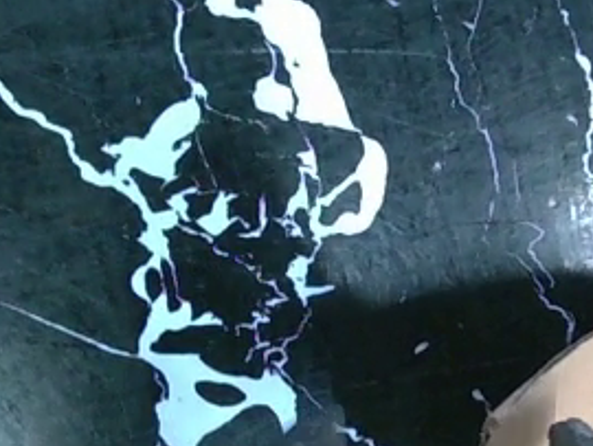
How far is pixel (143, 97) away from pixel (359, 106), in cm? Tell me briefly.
approx 4.1 cm
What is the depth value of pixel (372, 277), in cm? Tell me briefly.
I'd estimate 17.9 cm.
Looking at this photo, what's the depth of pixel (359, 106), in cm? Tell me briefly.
Around 17.6 cm.
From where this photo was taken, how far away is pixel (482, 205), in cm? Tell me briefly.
About 18.2 cm from the camera.
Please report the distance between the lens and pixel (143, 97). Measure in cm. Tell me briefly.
Roughly 16.9 cm.
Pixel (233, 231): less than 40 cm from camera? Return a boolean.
true
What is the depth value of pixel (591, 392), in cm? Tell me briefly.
Around 17.8 cm.
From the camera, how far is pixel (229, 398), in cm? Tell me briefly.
Roughly 17.5 cm from the viewpoint.
